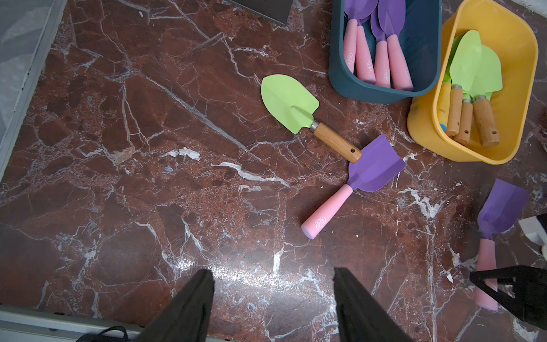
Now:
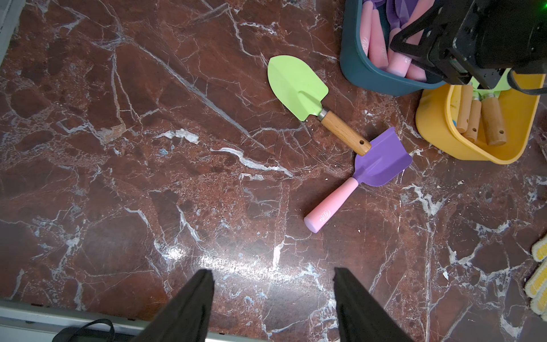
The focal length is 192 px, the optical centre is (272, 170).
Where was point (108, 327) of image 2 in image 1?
[121, 334]
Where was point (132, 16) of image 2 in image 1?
[139, 51]
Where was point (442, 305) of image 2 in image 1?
[448, 310]
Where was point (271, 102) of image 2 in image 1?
[265, 118]
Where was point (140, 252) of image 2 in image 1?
[149, 263]
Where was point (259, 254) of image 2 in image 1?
[260, 261]
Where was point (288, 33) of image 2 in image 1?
[279, 54]
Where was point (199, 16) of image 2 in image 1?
[197, 46]
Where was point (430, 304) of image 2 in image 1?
[435, 308]
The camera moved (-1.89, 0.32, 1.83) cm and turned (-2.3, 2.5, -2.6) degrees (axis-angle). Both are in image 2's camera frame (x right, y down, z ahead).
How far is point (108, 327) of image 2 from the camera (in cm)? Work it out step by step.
In image 1: (121, 334)
Lens distortion: small, but non-square pixels can throw off triangulation
Depth: about 24.0 cm
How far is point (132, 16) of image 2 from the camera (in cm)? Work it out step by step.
In image 1: (139, 51)
Lens distortion: small, but non-square pixels can throw off triangulation
Depth: about 25.6 cm
